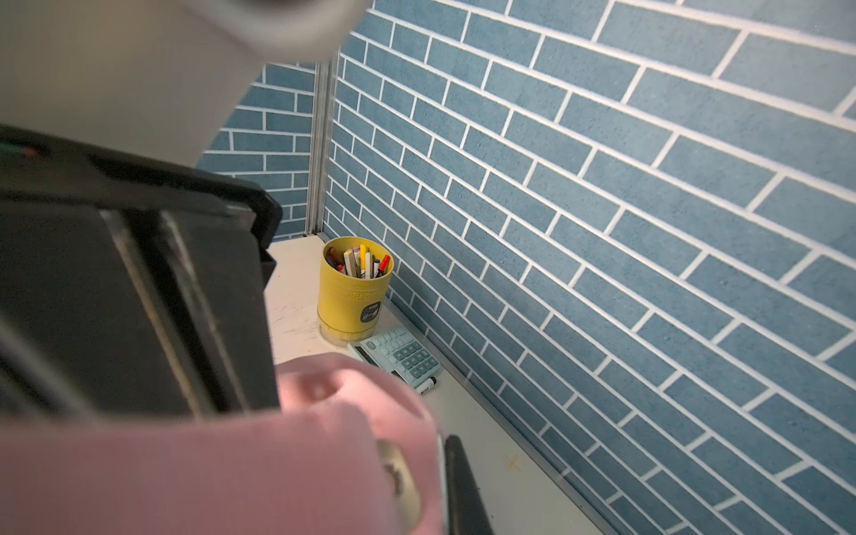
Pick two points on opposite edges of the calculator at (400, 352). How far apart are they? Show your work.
True size ≈ 13.8 cm
Opposite edges: (371, 337), (437, 373)
Size in the image = √((437 − 371)² + (373 − 337)²) = 75 px
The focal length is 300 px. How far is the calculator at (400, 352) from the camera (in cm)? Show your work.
Depth = focal length × true size / size in the image = 300 × 13.8 / 75 = 55.2 cm
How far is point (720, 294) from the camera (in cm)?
32.5
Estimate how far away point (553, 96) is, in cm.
38.4
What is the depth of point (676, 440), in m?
0.387
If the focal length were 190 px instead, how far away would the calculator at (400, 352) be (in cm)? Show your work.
Depth = focal length × true size / size in the image = 190 × 13.8 / 75 = 35.0 cm
